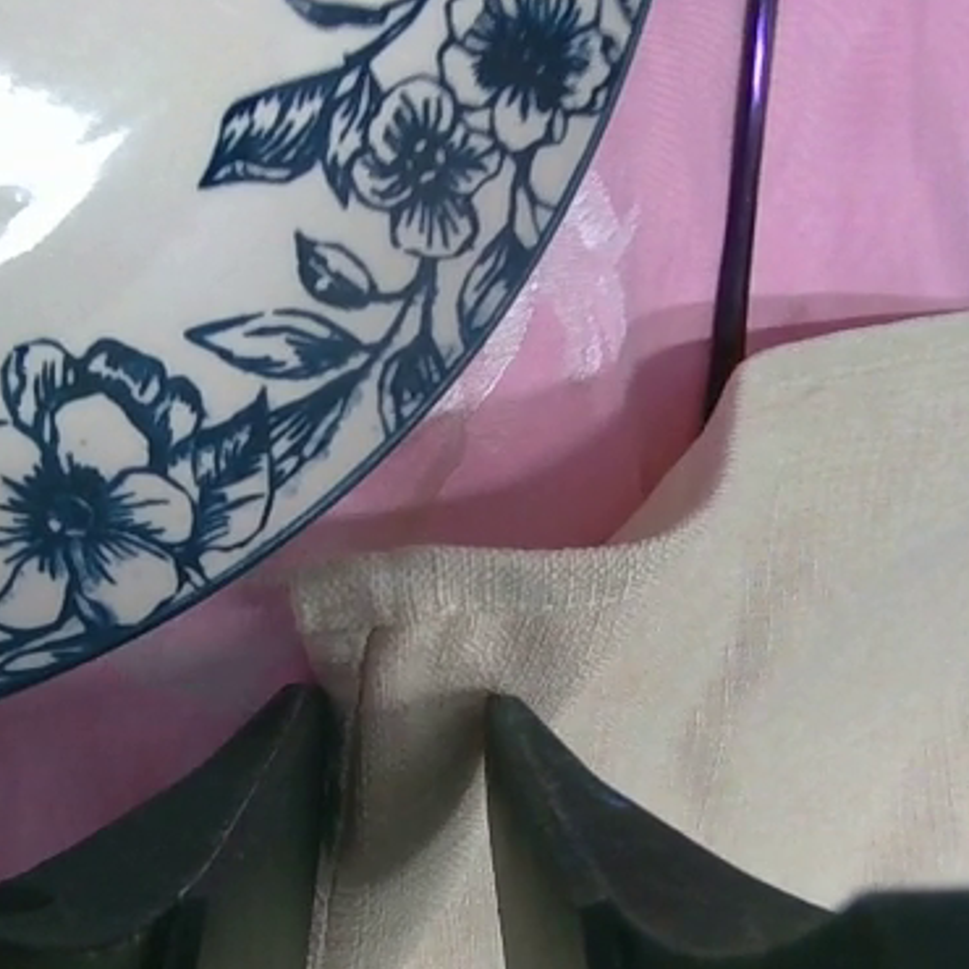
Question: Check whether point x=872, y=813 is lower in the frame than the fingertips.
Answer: Yes.

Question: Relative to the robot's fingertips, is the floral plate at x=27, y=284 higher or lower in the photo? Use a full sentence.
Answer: The floral plate at x=27, y=284 is higher in the photo.

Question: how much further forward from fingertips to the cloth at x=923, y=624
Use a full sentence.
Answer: Only counting the approach direction, the cloth at x=923, y=624 is forward of the fingertip plane by 83 mm.

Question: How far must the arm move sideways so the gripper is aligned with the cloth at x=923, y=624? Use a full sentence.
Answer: The lateral shift required before the jaws line up with the cloth at x=923, y=624 is 135 mm to the right.

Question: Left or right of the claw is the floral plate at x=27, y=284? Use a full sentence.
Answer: To bring the tool in line with the floral plate, nudge it left.

